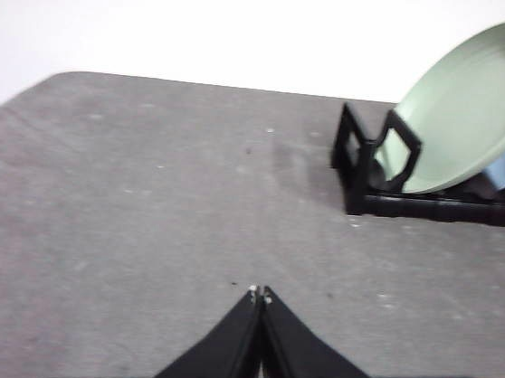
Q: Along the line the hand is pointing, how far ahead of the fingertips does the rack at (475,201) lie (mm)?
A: About 300 mm along the axis.
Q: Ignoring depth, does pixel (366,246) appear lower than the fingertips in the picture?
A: No.
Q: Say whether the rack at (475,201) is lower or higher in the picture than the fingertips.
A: In the picture, the rack at (475,201) appears higher than the fingertips.
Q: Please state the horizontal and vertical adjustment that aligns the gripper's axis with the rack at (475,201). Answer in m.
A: The sideways and vertical offset from the gripper's axis to the rack at (475,201) is 0.221 m to the right and 0.062 m down.
